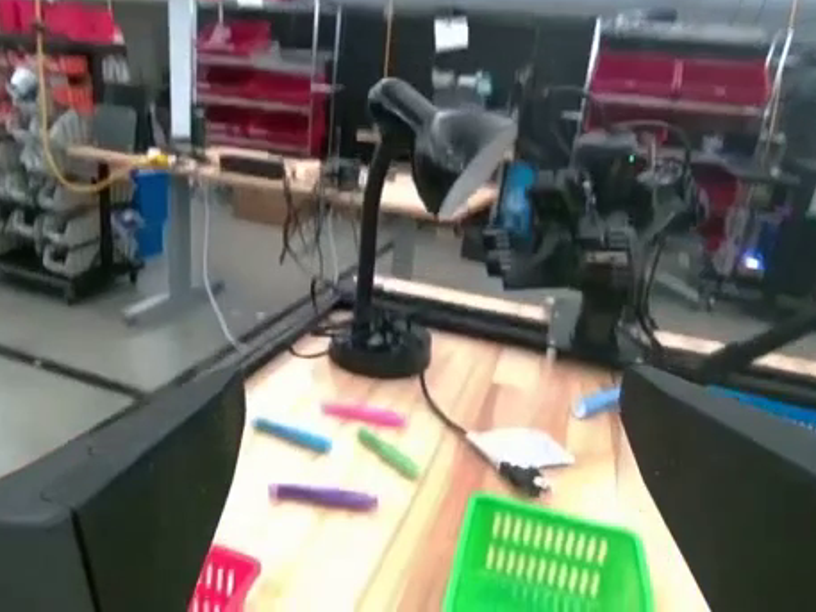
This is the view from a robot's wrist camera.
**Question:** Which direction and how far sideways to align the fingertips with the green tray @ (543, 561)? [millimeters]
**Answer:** 97 mm to the right

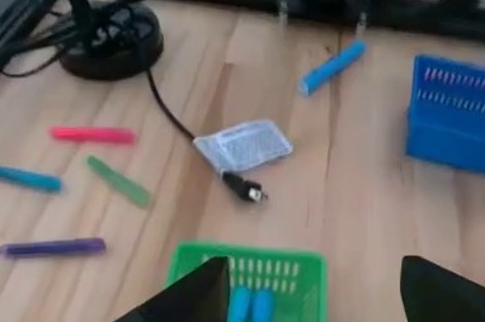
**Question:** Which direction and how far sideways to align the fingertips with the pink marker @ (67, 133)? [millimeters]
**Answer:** 233 mm to the left

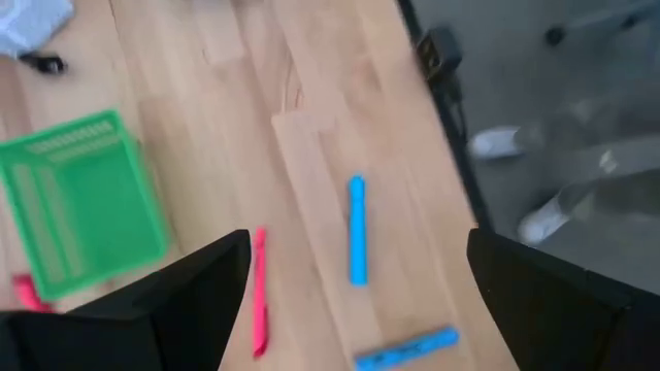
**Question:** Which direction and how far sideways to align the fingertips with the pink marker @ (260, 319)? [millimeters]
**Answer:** 89 mm to the left

